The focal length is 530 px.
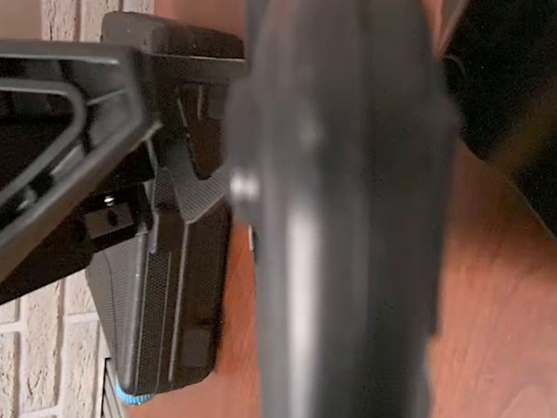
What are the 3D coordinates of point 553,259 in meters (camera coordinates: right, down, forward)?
(0.081, 0.013, 0.153)

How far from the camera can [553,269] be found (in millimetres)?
153

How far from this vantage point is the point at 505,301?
0.17 m

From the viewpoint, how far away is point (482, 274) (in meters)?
0.18

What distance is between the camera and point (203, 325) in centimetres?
37.0

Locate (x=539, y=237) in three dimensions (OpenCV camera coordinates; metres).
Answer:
(0.079, 0.008, 0.157)

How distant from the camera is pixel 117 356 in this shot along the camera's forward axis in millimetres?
381

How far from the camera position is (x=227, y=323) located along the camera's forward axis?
372 millimetres

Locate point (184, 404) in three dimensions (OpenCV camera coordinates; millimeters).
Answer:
(-73, 143, 454)

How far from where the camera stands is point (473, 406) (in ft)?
0.60

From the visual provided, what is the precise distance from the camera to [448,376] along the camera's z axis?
19.4 centimetres

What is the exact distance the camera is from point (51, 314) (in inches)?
27.01
